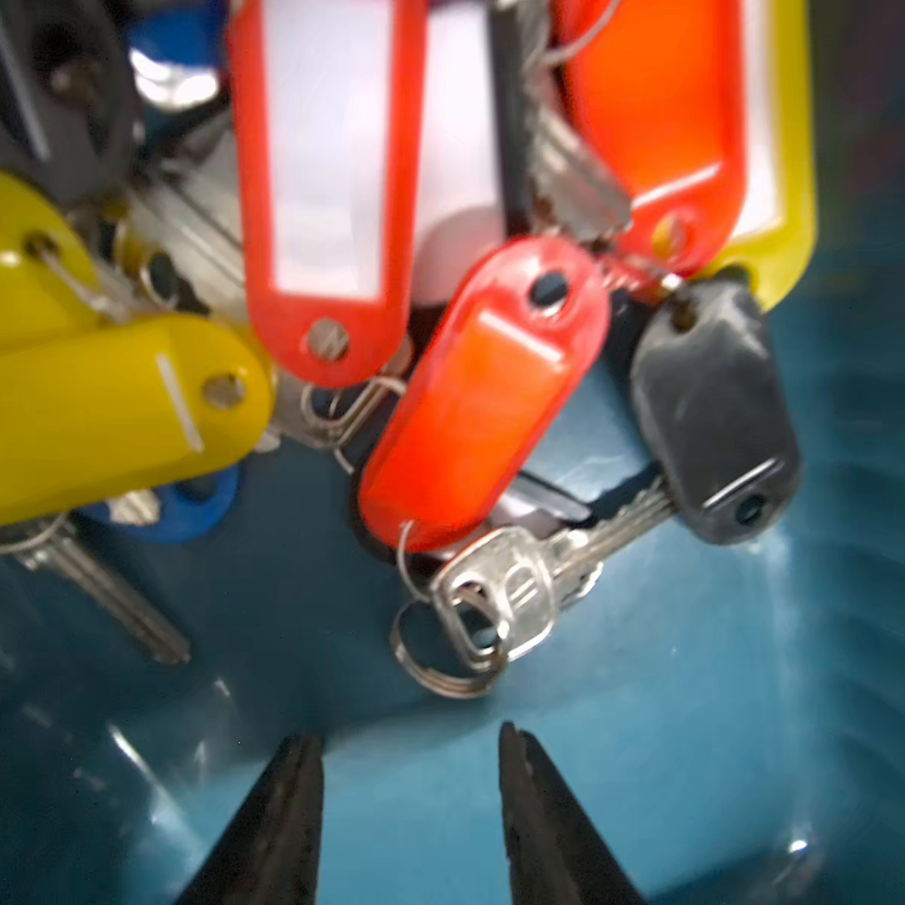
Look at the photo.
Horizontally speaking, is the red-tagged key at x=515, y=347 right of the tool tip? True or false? true
